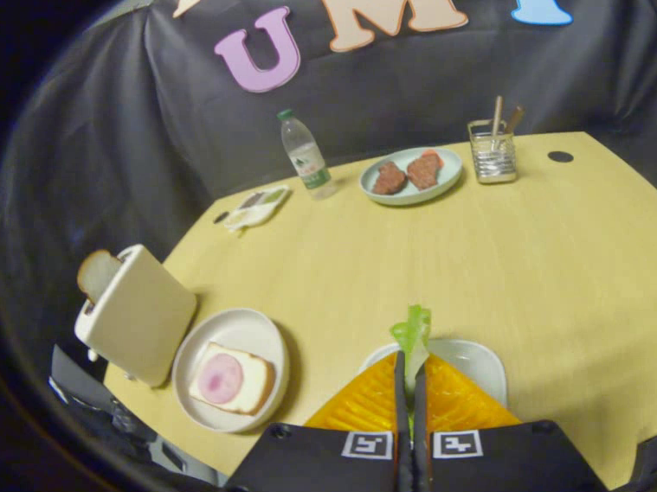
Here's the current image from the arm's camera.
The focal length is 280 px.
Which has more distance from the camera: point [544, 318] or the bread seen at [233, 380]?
The bread seen at [233, 380]

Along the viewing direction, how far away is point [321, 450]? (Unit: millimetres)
Around 62 mm

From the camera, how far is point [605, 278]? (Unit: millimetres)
Around 217 mm

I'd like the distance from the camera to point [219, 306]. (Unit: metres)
Around 0.483 m

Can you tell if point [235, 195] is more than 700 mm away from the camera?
Yes

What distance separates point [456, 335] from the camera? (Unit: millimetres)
Around 269 mm

